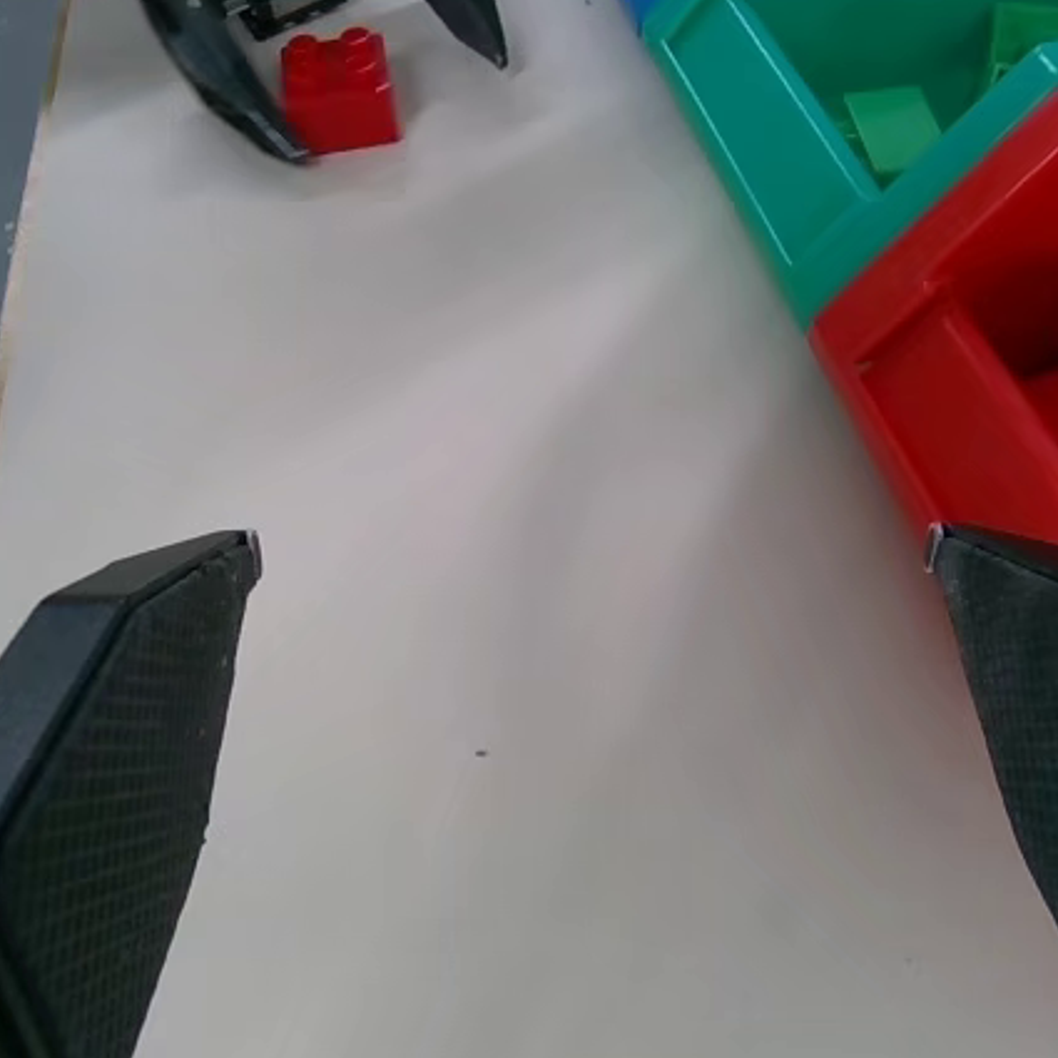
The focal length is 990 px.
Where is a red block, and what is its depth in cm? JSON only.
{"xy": [334, 80], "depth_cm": 28.1}
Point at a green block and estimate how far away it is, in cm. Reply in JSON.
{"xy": [894, 120], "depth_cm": 23.6}
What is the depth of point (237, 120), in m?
0.286
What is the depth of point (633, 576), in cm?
20.5
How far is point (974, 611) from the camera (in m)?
0.093
